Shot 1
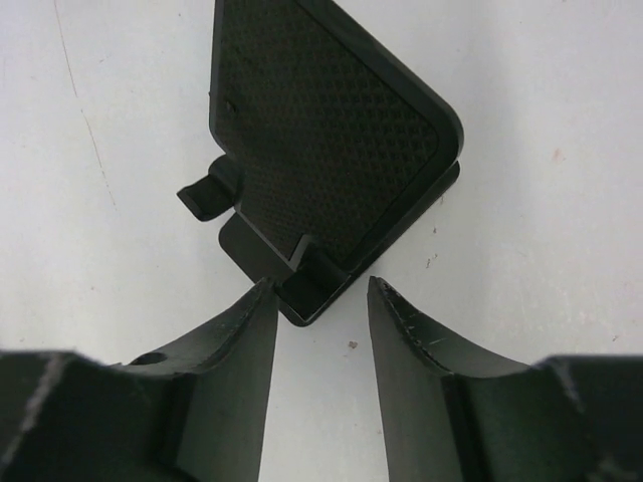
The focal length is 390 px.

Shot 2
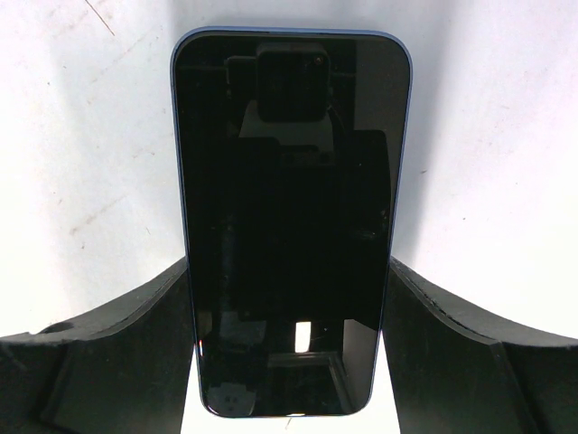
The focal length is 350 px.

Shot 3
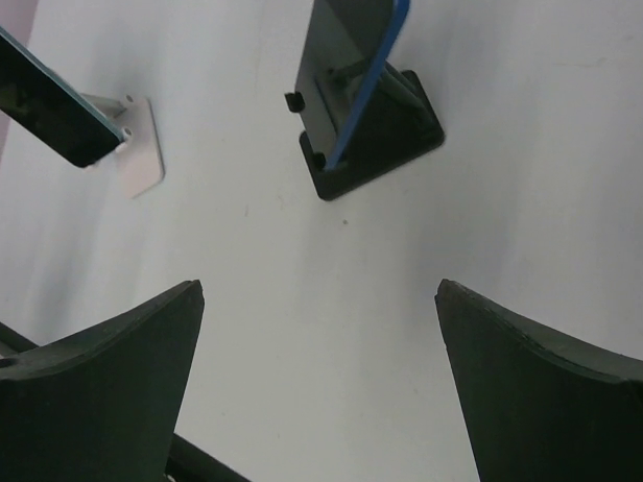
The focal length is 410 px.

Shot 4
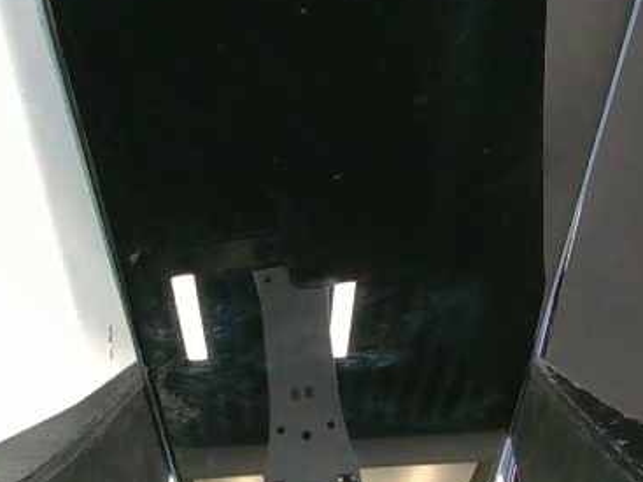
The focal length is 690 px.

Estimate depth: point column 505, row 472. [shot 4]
Around 0.172 meters.
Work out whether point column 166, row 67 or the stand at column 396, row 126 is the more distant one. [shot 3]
Point column 166, row 67.
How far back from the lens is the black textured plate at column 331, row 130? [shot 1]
Around 0.089 meters.
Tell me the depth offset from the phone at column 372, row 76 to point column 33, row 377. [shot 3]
Around -0.136 meters.
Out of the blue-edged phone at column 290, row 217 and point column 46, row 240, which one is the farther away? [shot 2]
Point column 46, row 240.
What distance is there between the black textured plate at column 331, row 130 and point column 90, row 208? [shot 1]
Around 0.207 meters.
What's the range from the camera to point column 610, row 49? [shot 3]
Around 0.270 meters.
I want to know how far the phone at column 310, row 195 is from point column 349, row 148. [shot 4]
Around 0.010 meters.
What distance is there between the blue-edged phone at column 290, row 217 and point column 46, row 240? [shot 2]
Around 0.106 meters.
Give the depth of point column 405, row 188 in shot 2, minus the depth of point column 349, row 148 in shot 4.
0.027 meters.
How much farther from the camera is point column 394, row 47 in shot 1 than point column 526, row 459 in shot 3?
0.109 meters.
